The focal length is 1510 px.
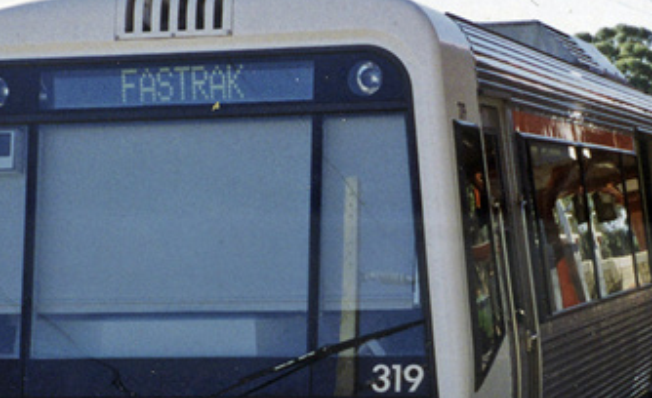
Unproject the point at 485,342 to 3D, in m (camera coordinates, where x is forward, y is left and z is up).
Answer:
(5.86, -0.62, -0.56)

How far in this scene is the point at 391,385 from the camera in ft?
18.2

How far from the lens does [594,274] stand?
8.70 m

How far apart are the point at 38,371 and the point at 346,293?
4.04ft

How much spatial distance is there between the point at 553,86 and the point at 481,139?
1968 millimetres

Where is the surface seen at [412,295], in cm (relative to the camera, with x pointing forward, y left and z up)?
(560, -32, -36)

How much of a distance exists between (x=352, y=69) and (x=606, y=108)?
4.22 metres

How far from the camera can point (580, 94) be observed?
28.8 ft

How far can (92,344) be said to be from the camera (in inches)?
227

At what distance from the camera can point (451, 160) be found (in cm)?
568

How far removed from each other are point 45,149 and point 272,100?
2.99 feet

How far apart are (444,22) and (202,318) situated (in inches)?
60.8

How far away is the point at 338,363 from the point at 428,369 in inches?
13.1

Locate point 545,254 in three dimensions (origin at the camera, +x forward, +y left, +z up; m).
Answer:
(7.53, -1.10, -0.28)

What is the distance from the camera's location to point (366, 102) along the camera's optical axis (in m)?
5.71

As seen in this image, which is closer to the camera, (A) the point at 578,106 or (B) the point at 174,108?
(B) the point at 174,108

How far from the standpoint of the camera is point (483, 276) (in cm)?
599

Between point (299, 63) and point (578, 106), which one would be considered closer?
point (299, 63)

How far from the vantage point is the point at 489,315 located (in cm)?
599

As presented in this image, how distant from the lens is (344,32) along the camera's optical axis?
576 centimetres
